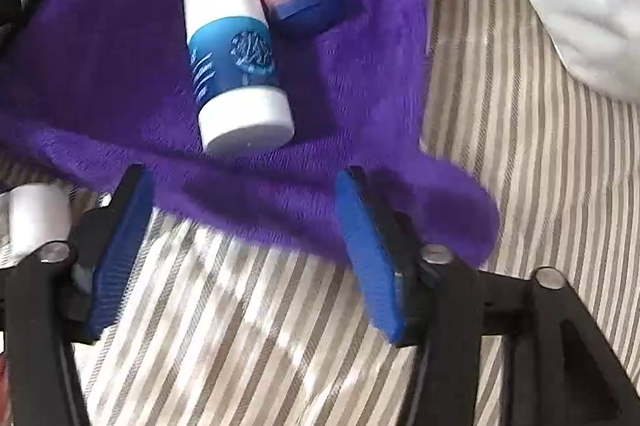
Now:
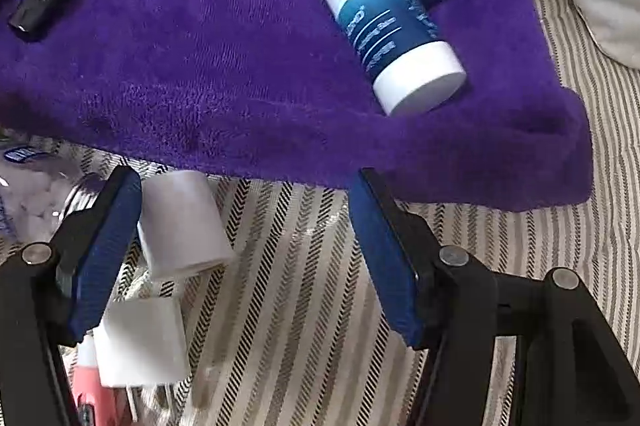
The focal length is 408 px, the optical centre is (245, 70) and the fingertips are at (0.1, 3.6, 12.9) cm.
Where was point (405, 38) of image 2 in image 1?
[216, 84]
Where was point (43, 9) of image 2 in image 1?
out of view
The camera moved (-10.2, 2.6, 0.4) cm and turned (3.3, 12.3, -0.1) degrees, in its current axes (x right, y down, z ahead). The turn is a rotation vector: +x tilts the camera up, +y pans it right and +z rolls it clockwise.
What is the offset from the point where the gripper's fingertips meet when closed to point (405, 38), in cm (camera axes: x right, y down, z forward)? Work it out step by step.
Same point in image 1: (216, 84)
Lens distortion: small
Without the rotation = (216, 84) rotated by (-3.3, -12.3, 0.1) degrees = (125, 109)
Disparity in x = 125 − 405 = -280 px
Pixels from centre = 125 − 245 = -120 px
Depth = (focal length × move right − pixels from centre × move ahead) / disparity = (408 × (-10.2) − (-120) × 0.4) / (-280) = (-4161.6 − (-48)) / (-280) = -4113.6 / (-280) = 14.7 cm
Right of the camera ≈ 6.1 cm
Down from the camera ≈ -1.2 cm
Offset = (right, down, depth) − fingertips = (6.1, -1.2, 14.7) − (0.1, 3.6, 12.9) = (6.0, -4.8, 1.8) cm
Would closing now pinch that exact spot? no
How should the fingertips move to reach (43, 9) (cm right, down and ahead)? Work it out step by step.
Same point in image 1: out of view, so can't triangulate
Estimated depth ≈ 17.6 cm
Right of the camera ≈ -9.7 cm
Down from the camera ≈ -2.9 cm
Offset = (right, down, depth) − fingertips = (-9.7, -2.9, 17.6) − (0.1, 3.6, 12.9) = (-9.8, -6.5, 4.7) cm
Would closing now pinch that exact spot? no
